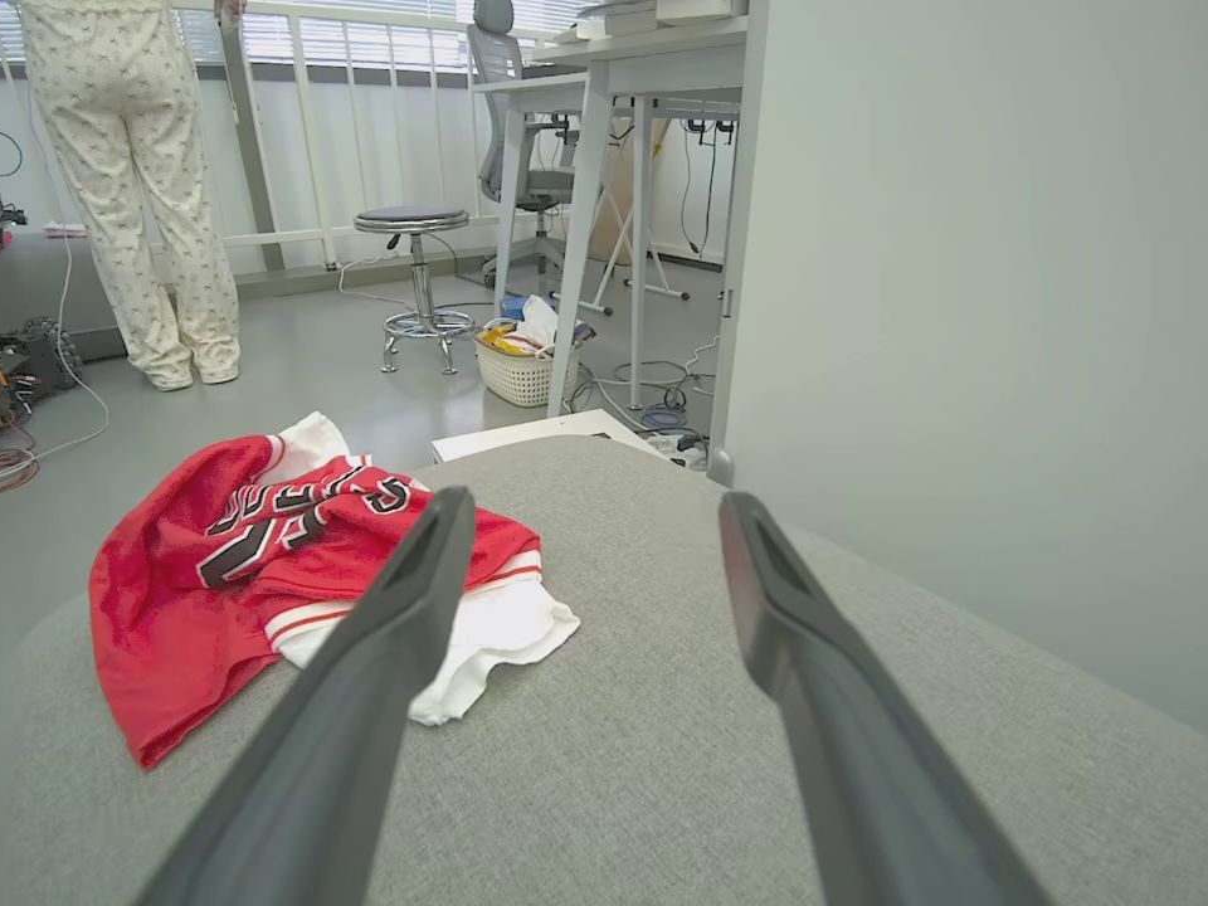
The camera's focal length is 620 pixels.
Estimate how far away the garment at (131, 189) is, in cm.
140.2
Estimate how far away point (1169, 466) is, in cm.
43.0
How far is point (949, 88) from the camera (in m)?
0.49
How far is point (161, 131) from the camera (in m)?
1.44
